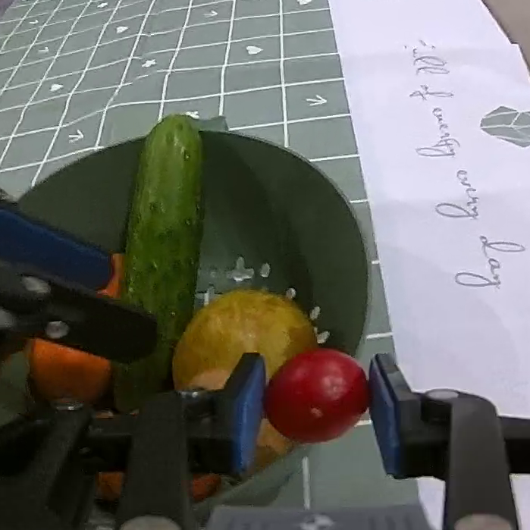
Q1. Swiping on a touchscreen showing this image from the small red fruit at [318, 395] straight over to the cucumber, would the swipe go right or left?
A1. left

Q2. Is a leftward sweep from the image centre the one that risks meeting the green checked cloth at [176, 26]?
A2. yes

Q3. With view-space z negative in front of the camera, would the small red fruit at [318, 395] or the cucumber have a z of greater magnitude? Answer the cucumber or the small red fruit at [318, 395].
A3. the cucumber

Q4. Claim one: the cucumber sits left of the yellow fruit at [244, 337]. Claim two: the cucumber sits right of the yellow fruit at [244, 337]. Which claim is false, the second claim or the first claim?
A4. the second claim

